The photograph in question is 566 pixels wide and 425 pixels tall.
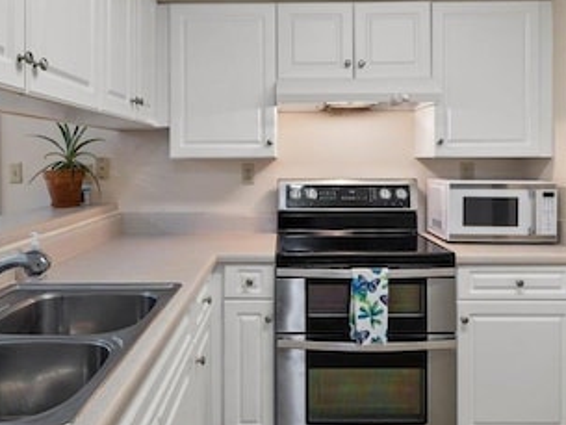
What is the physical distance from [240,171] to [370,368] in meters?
1.25

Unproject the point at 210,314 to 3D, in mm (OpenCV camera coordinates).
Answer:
(-299, 413, 2442)

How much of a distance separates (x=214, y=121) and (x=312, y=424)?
1.49m

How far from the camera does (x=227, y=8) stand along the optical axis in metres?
2.85

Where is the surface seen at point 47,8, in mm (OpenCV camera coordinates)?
(-635, -553, 1509)

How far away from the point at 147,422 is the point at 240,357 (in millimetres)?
1321

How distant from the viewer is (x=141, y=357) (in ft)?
4.07

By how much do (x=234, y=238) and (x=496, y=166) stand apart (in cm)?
148

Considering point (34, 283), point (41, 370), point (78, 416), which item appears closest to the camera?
point (78, 416)

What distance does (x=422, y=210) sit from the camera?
3190 millimetres

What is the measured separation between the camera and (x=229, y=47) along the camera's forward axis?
2878mm

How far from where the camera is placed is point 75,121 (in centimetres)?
233

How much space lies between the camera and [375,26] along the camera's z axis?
9.37 ft

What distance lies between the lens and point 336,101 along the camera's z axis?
109 inches

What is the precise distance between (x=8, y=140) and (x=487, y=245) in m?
2.49

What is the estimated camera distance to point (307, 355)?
2583 millimetres

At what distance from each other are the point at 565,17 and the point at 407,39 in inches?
29.6

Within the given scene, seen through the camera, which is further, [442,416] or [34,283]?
[442,416]

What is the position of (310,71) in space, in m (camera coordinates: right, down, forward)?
(0.14, -0.72, 2.87)

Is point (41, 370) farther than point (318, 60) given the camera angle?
No

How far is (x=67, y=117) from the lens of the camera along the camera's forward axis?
2204 millimetres

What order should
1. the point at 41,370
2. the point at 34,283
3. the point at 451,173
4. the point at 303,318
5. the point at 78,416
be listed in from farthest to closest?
the point at 451,173 > the point at 303,318 > the point at 34,283 > the point at 41,370 > the point at 78,416

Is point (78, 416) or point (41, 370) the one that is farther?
point (41, 370)
